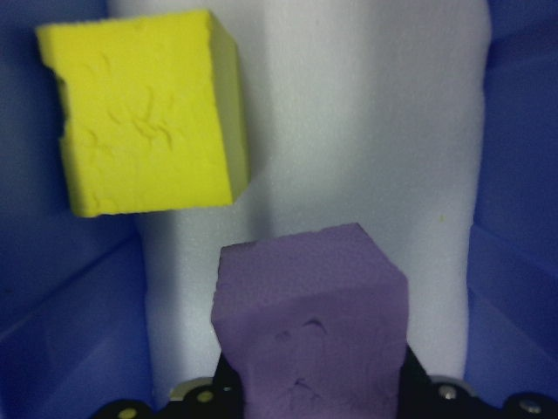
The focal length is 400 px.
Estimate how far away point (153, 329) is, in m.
0.23
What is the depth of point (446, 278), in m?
0.23
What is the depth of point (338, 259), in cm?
13.6
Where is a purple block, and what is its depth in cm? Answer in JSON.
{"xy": [310, 313], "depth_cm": 12.2}
